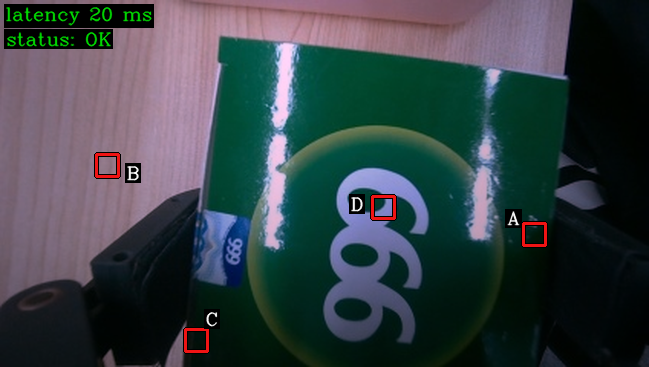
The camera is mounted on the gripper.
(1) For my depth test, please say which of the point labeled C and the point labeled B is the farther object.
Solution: The point labeled B is further.
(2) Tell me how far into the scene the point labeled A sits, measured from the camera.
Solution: Roughly 7.4 cm.
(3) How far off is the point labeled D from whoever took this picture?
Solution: I'd say 7.4 cm.
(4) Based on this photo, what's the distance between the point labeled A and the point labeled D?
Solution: Best guess: 3.5 cm.
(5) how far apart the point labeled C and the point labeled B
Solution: About 10.7 cm apart.
